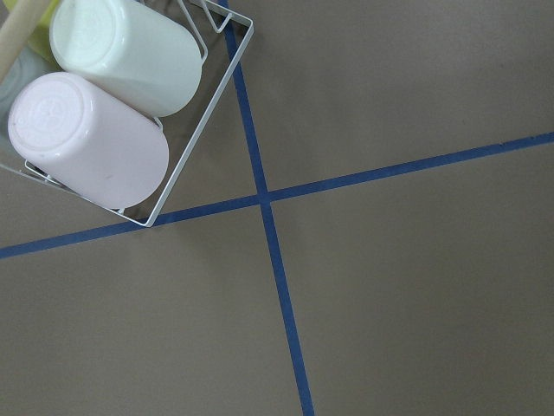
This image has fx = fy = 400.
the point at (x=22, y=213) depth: 0.386 m
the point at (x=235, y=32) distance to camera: 0.406 m
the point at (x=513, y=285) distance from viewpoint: 0.370 m
